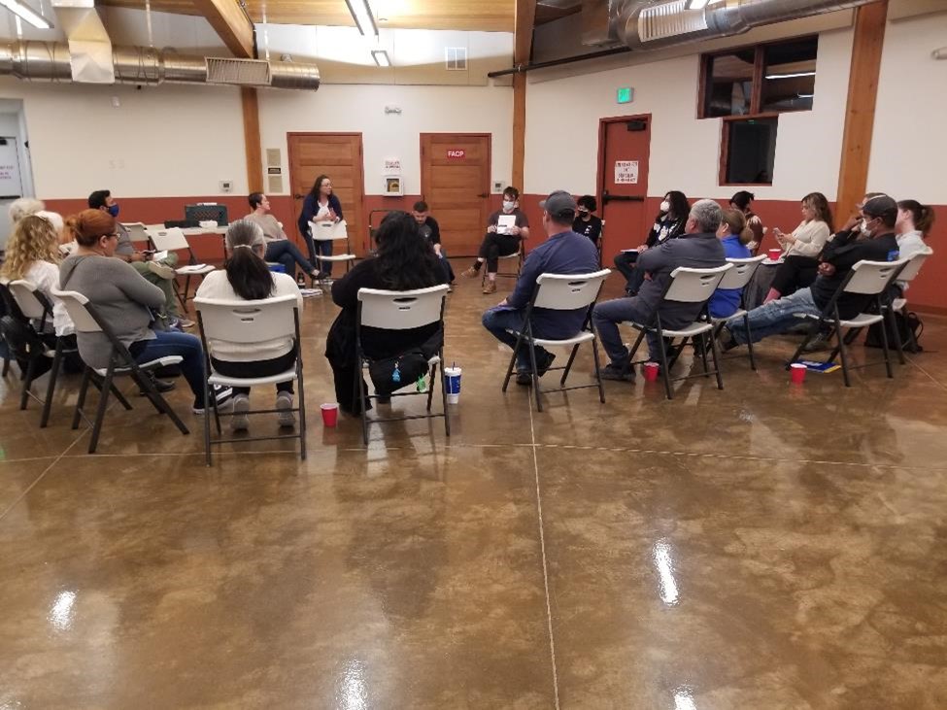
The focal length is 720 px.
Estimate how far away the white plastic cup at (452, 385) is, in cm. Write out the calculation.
Opposite edges: (452, 366), (455, 404)
Physical size: about 22.6 cm
Size in the image = sqrt((455 - 452)^2 + (404 - 366)^2) = 38 px
Distance from the camera = focal length * physical size / size in the image = 720 * 22.6 / 38 = 428.2 cm
